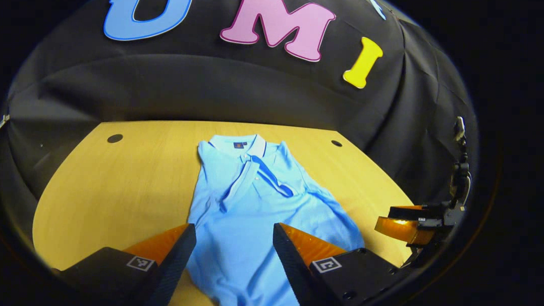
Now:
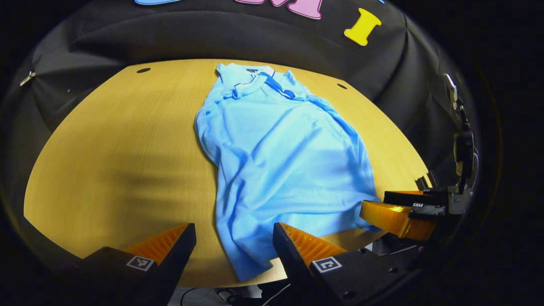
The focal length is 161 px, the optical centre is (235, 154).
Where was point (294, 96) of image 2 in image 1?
[293, 193]
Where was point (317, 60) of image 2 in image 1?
[310, 115]
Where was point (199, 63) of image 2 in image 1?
[180, 126]
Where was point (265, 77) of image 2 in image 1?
[257, 164]
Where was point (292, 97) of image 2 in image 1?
[290, 195]
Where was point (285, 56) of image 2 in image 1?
[276, 114]
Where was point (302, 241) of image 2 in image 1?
on the gripper
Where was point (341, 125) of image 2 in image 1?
[342, 222]
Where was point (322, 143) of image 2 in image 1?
hidden
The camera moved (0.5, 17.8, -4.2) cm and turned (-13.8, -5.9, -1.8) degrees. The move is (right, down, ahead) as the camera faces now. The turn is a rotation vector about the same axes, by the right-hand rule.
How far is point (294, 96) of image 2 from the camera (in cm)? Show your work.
In image 1: (293, 193)
Lens distortion: too large to triangulate
Depth ≈ 34.6 cm
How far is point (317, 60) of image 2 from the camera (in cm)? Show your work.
In image 1: (310, 115)
Lens distortion: too large to triangulate
Depth ≈ 54.9 cm
